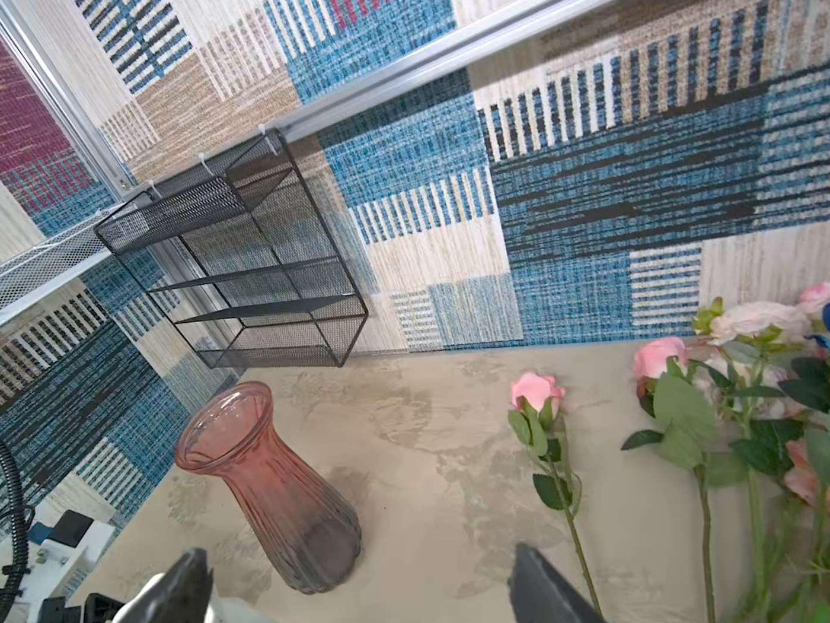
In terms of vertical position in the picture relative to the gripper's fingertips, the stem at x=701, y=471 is further up.
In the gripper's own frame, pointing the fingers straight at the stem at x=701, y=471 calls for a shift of 0.31 m right and 0.17 m down.
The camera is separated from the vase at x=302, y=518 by 0.40 m.
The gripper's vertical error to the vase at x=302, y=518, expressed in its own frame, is 0.24 m down.
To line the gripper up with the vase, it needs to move 0.06 m left.
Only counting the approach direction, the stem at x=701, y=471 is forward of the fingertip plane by 0.21 m.
